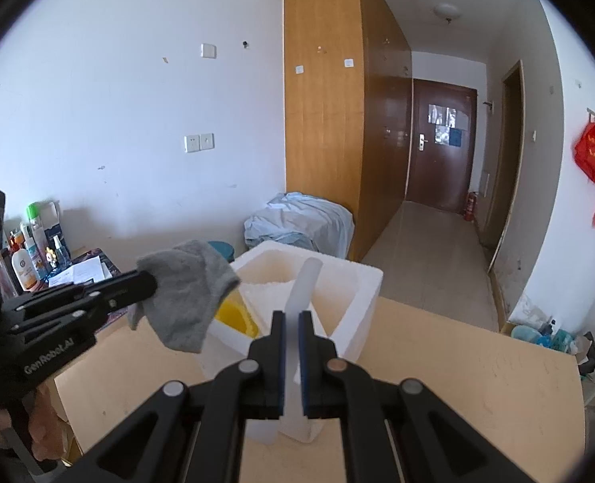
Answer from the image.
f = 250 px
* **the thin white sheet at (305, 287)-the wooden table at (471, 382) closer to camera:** thin white sheet
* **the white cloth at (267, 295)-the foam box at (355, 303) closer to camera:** foam box
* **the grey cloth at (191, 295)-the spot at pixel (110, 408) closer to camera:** grey cloth at (191, 295)
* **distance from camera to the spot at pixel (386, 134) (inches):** 73
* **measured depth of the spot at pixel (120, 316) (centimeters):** 40
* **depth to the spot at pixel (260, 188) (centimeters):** 158
